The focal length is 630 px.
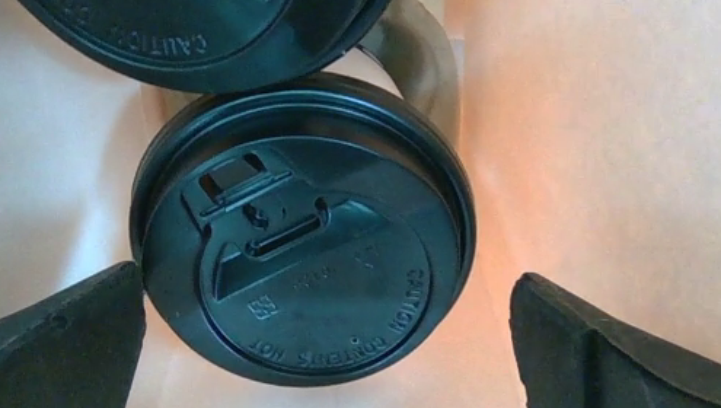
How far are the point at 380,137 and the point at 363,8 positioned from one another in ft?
0.092

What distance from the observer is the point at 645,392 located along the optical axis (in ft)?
0.261

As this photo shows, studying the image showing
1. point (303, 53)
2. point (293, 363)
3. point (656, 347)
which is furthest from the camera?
point (293, 363)

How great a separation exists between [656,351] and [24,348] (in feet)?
0.313

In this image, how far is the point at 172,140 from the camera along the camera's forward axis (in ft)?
0.464

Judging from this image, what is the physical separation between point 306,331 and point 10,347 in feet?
0.252

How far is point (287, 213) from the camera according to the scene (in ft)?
0.471

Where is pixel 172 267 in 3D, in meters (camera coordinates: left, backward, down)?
(0.045, -0.149, 0.015)

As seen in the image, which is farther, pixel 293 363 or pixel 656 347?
pixel 293 363

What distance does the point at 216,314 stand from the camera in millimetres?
155

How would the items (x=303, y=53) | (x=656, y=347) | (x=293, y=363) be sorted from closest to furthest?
(x=656, y=347) → (x=303, y=53) → (x=293, y=363)

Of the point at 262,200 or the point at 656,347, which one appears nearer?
the point at 656,347

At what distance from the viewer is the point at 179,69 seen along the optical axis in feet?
0.435

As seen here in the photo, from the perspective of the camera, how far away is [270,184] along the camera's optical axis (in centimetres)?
14.0

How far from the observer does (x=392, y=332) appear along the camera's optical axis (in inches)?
6.26

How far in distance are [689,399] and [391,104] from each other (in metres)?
0.093

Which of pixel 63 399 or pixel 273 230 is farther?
pixel 273 230

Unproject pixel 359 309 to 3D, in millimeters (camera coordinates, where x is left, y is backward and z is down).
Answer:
(0, -156, 26)

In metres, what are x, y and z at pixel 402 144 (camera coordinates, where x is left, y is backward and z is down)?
(-0.010, -0.144, -0.014)

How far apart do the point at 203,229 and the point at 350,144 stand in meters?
0.040

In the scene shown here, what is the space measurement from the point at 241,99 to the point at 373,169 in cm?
3.4

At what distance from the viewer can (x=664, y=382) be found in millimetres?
78

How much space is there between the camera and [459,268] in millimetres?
153
